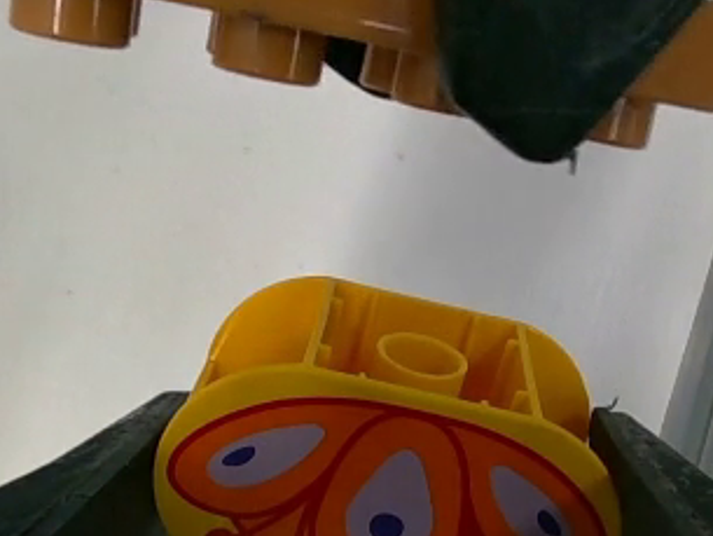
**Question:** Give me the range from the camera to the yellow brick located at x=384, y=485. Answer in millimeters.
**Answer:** approx. 120 mm

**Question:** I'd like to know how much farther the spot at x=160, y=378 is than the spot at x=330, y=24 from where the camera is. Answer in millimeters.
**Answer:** approx. 278 mm

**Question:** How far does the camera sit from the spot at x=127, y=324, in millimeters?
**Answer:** approx. 361 mm

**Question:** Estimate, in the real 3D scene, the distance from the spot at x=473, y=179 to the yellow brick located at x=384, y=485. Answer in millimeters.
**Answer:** approx. 269 mm

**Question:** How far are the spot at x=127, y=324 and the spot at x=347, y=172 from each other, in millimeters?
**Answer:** approx. 105 mm

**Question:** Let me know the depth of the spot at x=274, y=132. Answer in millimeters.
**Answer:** approx. 380 mm

